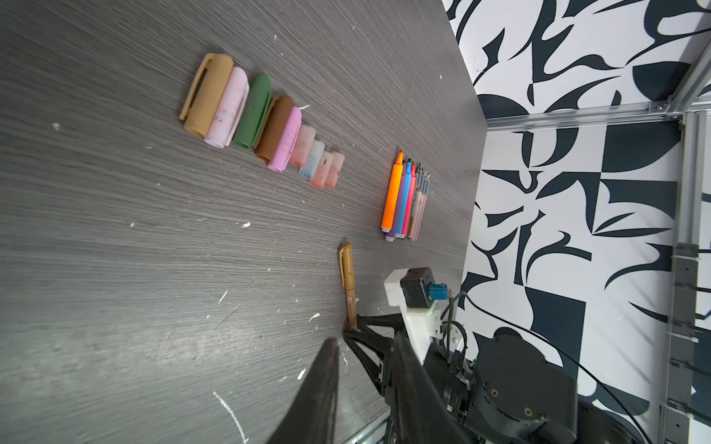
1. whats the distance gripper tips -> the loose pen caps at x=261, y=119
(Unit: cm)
18.9cm
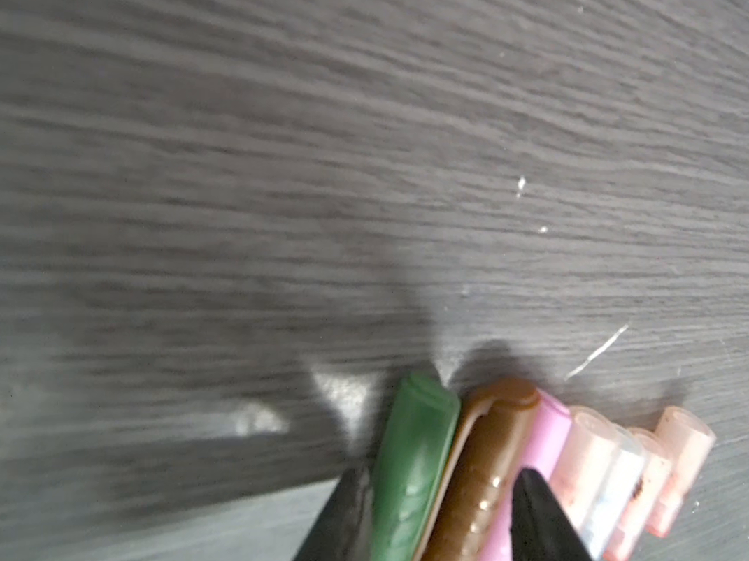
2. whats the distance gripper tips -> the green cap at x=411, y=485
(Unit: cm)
0.5cm
